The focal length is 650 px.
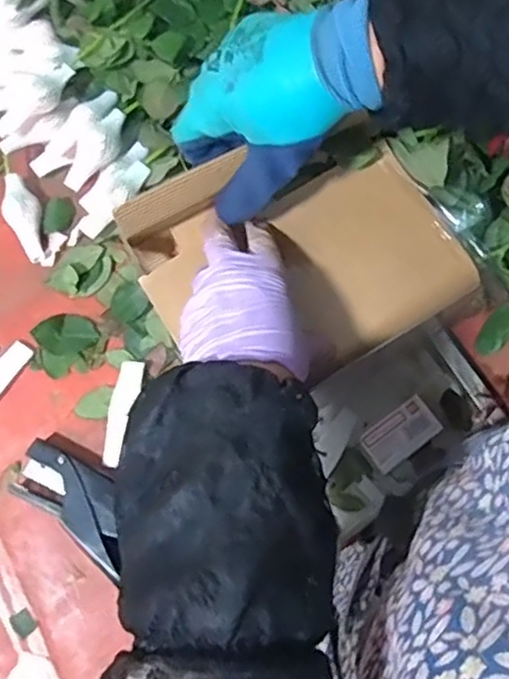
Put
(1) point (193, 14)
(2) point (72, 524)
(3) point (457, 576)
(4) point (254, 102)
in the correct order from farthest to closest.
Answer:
1. (1) point (193, 14)
2. (2) point (72, 524)
3. (4) point (254, 102)
4. (3) point (457, 576)

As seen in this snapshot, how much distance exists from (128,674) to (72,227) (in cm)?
43.9

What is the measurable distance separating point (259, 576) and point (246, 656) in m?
0.030

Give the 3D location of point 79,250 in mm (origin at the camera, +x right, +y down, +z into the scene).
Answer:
(-163, -85, 613)

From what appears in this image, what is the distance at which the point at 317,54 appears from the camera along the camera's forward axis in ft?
1.125

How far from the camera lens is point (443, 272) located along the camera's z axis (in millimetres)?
455

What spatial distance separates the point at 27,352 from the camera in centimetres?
59.1

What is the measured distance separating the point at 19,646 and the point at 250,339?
35.7 cm

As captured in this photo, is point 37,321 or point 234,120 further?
point 37,321

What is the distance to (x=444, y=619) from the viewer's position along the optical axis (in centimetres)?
27.0

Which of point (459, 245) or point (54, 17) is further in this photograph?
point (54, 17)

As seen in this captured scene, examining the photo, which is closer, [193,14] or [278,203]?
[278,203]

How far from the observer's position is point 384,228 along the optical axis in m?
0.459

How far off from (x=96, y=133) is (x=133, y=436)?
36.3cm

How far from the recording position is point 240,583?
274 millimetres

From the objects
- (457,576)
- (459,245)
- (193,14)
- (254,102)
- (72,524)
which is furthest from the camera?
(193,14)

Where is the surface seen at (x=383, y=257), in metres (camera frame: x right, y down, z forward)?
(0.092, -0.059, 0.457)

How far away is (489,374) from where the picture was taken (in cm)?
58.8

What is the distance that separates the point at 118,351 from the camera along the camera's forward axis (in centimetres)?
59.4

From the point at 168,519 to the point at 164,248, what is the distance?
23.7 centimetres

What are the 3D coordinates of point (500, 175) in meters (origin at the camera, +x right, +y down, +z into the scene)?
(0.183, -0.123, 0.468)

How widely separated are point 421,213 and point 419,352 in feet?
0.562

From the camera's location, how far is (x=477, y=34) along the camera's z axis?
30.6 cm
